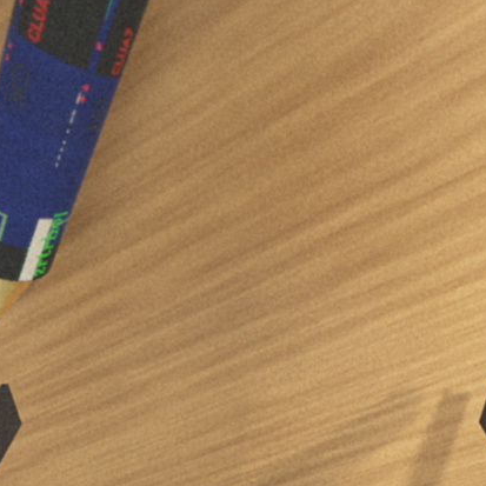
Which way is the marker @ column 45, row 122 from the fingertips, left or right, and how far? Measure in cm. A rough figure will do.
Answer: left: 3 centimetres
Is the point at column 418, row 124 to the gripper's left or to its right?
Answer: right
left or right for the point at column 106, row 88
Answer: left
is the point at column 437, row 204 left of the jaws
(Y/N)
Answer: N
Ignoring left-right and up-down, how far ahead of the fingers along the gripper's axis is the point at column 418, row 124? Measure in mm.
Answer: 15 millimetres
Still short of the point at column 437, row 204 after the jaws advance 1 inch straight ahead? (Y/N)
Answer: N
